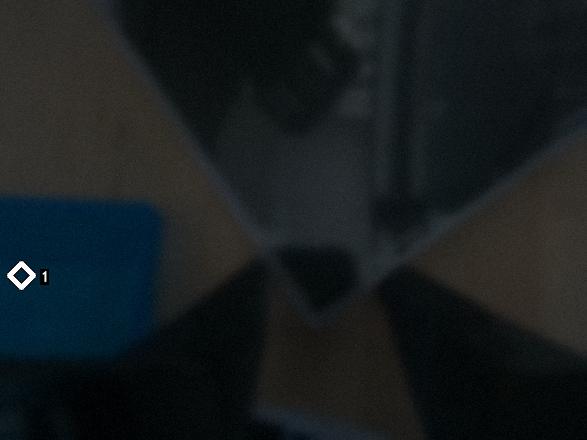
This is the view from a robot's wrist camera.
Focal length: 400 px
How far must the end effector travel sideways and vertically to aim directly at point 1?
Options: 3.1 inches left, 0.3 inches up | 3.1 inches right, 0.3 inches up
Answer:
3.1 inches left, 0.3 inches up
